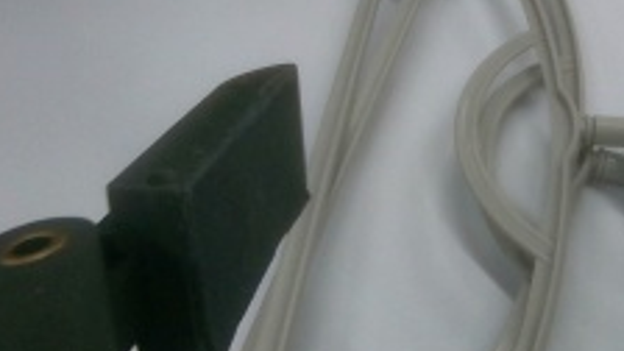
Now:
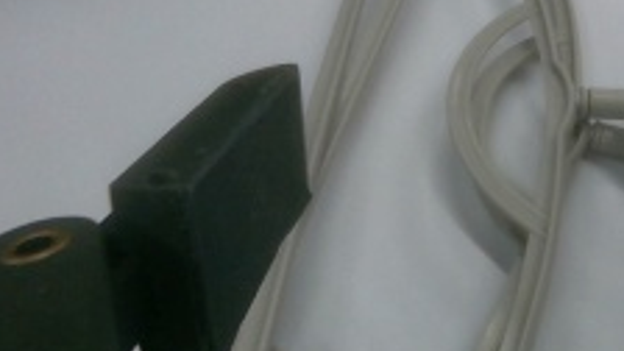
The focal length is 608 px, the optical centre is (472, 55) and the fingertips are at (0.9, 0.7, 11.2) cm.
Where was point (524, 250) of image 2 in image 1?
[530, 276]
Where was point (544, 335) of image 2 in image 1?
out of view
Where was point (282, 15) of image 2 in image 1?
[291, 39]
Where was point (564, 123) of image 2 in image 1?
[569, 150]
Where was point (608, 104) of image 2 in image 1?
[611, 132]
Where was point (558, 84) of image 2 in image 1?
[563, 111]
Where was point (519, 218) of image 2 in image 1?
[525, 244]
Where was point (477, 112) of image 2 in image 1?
[484, 138]
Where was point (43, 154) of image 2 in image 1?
[51, 166]
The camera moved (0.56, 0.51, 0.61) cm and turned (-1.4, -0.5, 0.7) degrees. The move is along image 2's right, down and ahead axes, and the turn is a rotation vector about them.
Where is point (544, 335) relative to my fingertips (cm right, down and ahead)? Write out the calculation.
Match in image 1: out of view, so can't triangulate
Depth ≈ 20.6 cm
Right of the camera = (x - centre x) · depth / focal length = (544 - 472) · 20.6 / 608 = 2.4 cm
Down from the camera = (y - centre y) · depth / focal length = (335 - 55) · 20.6 / 608 = 9.5 cm
Offset = (right, down, depth) - fingertips = (2.4, 9.5, 20.6) - (0.9, 0.7, 11.2) = (1.5, 8.8, 9.4) cm
Would closing now pinch that exact spot? no
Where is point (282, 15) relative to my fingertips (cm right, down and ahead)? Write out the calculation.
Match in image 1: (291, 39)
Lens distortion: small
With the camera's turn undone = (291, 39) rotated by (1.4, 0.5, -0.7) degrees = (296, 26)
Disparity in x = 296 - 282 = 14 px
Pixels from centre = 296 - 472 = -176 px
Depth = (focal length · move right - pixels from centre · move ahead) / disparity = (608 · 0.56 - (-176) · 0.61) / 14 = (340.48 - (-107.36)) / 14 = 447.84 / 14 = 32.0 cm
Right of the camera = (x - centre x) · depth / focal length = (282 - 472) · 32.0 / 608 = -10.0 cm
Down from the camera = (y - centre y) · depth / focal length = (15 - 55) · 32.0 / 608 = -2.1 cm
Offset = (right, down, depth) - fingertips = (-10.0, -2.1, 32.0) - (0.9, 0.7, 11.2) = (-10.9, -2.8, 20.8) cm
Would closing now pinch that exact spot? no
